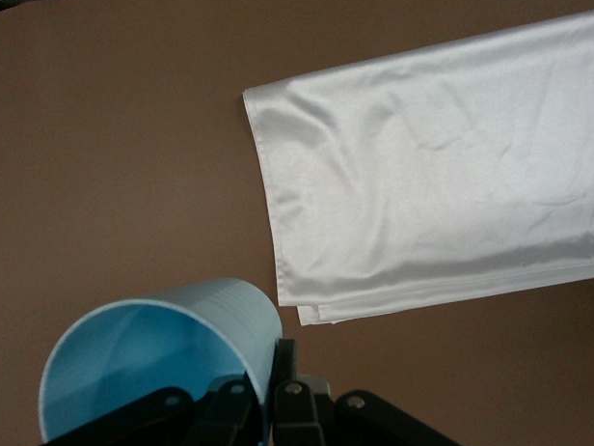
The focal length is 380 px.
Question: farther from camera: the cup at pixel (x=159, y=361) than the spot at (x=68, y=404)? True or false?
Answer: True.

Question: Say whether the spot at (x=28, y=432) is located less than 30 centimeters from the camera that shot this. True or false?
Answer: False.

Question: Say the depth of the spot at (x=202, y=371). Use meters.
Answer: 0.190 meters.

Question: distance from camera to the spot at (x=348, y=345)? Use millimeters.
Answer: 545 millimeters.

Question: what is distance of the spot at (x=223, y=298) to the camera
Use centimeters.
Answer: 14.0 centimeters.

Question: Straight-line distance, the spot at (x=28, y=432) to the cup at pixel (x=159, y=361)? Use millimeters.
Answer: 625 millimeters.

